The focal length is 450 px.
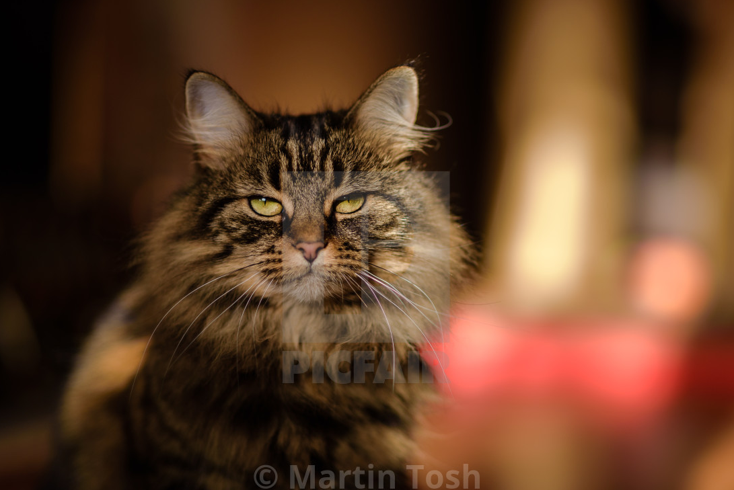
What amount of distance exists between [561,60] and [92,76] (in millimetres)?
2116

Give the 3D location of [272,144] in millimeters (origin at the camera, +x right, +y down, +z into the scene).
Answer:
(-121, -130, 577)

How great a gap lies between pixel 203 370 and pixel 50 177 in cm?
75

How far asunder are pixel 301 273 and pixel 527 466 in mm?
944

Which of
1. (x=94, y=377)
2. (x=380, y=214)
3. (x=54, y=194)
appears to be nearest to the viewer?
(x=380, y=214)

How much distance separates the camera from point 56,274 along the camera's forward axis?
3.75 feet

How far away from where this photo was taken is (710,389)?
189cm

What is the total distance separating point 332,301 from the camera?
1.82ft

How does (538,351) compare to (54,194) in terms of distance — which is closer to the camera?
(54,194)

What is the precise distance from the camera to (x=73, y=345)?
87cm

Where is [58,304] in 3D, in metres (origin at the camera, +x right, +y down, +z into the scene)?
(-0.77, 0.15, 1.13)

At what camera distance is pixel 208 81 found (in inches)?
21.4

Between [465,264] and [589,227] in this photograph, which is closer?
[465,264]

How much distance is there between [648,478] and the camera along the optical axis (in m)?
1.07

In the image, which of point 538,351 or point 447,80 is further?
point 538,351

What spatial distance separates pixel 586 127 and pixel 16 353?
253 centimetres

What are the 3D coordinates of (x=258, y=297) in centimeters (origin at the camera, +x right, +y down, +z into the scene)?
(-14, 7, 57)

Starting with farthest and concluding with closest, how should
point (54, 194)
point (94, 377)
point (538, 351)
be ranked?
point (538, 351)
point (54, 194)
point (94, 377)

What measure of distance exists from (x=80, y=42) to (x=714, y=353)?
266 cm

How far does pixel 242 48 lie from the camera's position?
684 millimetres

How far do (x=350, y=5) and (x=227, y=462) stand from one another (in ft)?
2.28

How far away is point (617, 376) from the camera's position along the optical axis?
196 cm

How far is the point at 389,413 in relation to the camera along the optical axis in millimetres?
655
